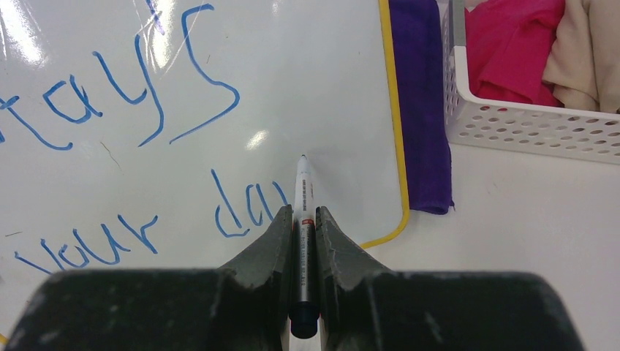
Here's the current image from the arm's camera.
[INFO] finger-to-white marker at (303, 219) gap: 0.02 metres
